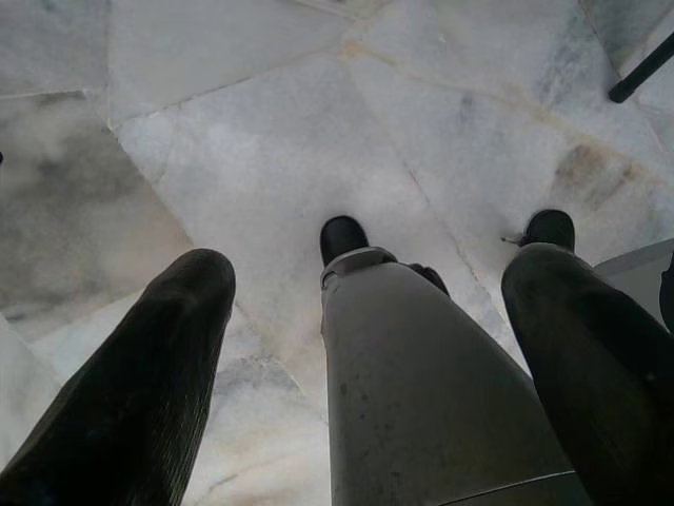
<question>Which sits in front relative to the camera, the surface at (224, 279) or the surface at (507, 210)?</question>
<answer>the surface at (224, 279)</answer>
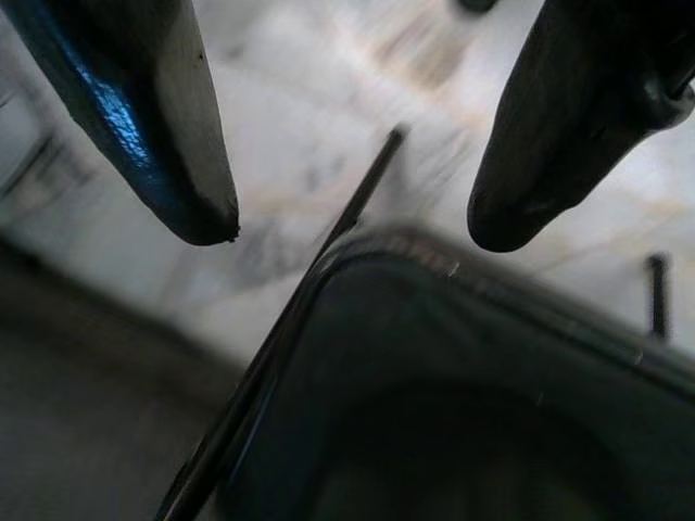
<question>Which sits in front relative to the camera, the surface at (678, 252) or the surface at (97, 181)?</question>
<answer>the surface at (678, 252)</answer>
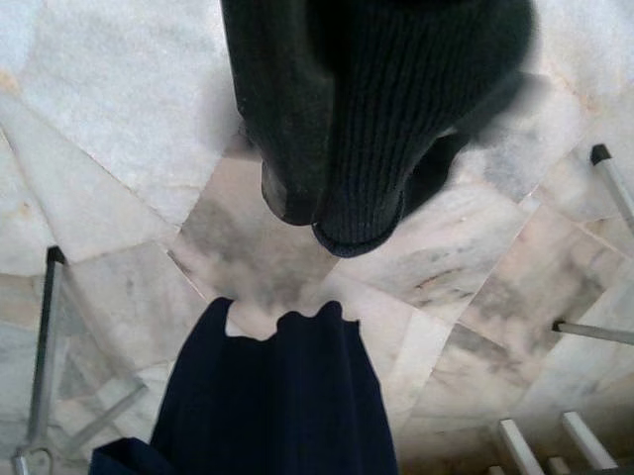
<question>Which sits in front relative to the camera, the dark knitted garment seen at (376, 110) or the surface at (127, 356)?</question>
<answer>the dark knitted garment seen at (376, 110)</answer>
